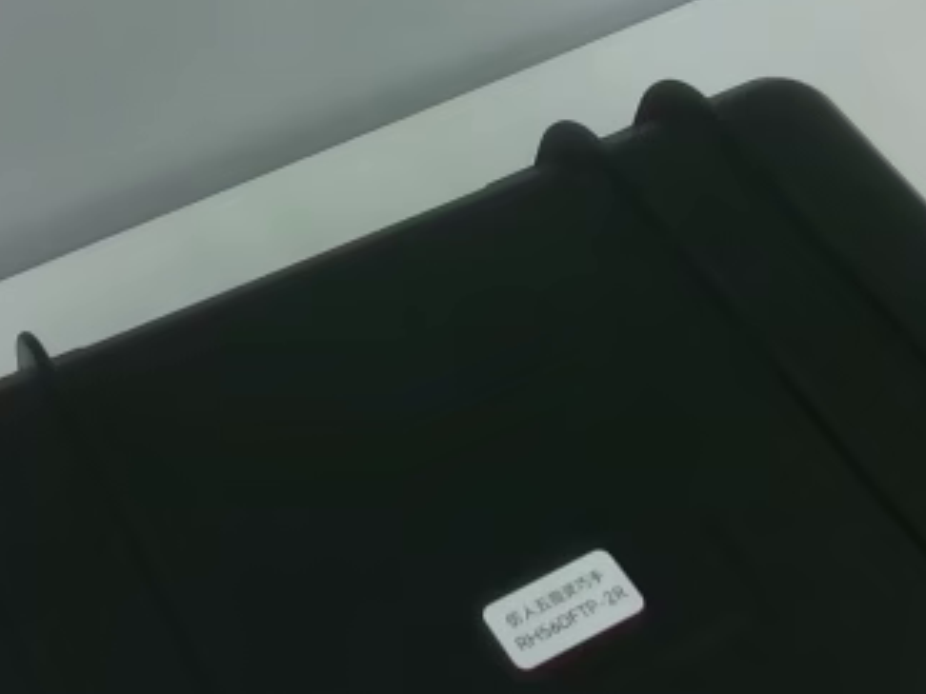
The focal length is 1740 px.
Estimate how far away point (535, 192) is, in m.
0.401
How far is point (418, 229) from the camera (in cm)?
39.6
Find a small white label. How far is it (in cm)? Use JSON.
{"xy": [578, 601], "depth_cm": 33.6}
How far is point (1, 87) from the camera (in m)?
0.485
